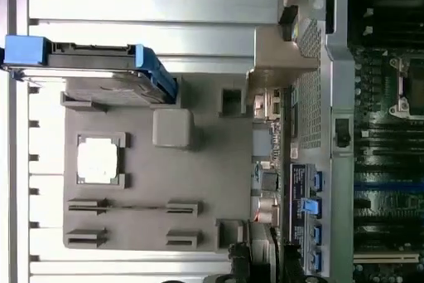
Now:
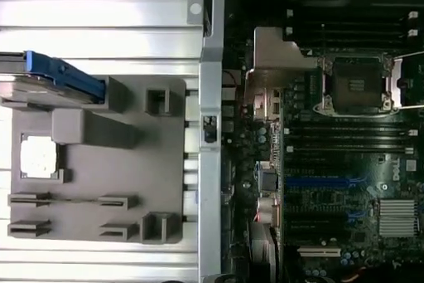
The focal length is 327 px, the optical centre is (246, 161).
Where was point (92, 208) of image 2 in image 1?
[156, 216]
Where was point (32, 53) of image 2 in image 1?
[143, 47]
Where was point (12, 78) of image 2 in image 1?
[110, 74]
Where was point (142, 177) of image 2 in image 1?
[207, 181]
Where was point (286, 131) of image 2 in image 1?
[365, 134]
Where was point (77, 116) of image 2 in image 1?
[183, 117]
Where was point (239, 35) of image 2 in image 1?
hidden
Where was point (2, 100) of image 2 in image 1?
[64, 98]
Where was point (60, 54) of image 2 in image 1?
hidden
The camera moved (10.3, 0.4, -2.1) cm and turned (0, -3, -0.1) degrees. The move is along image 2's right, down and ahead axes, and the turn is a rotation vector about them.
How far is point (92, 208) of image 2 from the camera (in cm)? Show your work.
Match in image 1: (156, 216)
Lens distortion: small
With the camera's turn undone = (156, 216) rotated by (0, 3, 0.1) degrees = (174, 215)
Parallax in x = 174 - 92 = 82 px
Pixels from centre = 174 - 246 = -72 px
Depth = (focal length · move right - pixels from centre · move ahead) / parallax = (327 · 10.3 - (-72) · (-2.1)) / 82 = (3368.1 - 151.2) / 82 = 3216.9 / 82 = 39.2 cm
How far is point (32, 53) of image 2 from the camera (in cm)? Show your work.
Match in image 1: (143, 47)
Lens distortion: small
With the camera's turn undone = (143, 47) rotated by (0, 3, 0.1) degrees = (162, 49)
Parallax in x = 162 - 32 = 130 px
Pixels from centre = 162 - 246 = -84 px
Depth = (focal length · move right - pixels from centre · move ahead) / parallax = (327 · 10.3 - (-84) · (-2.1)) / 130 = (3368.1 - 176.4) / 130 = 3191.7 / 130 = 24.6 cm
